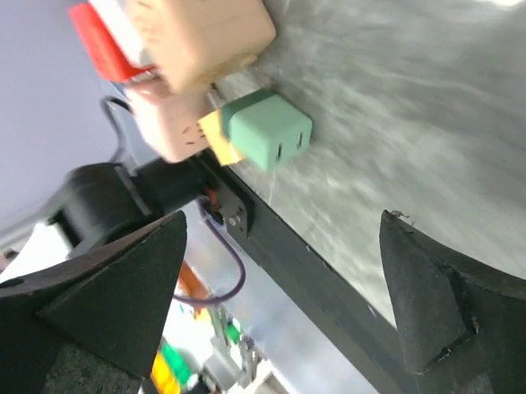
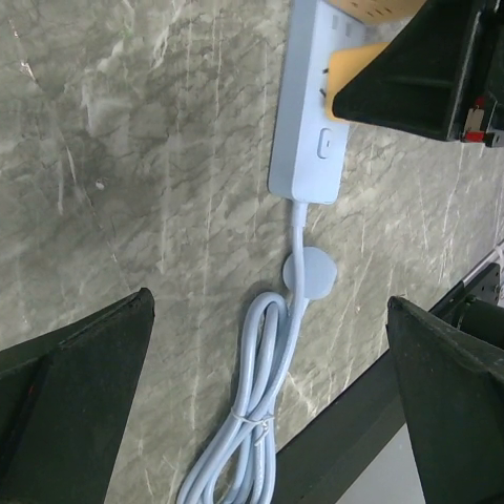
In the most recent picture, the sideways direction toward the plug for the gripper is right.
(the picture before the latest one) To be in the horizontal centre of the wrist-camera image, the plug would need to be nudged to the right.
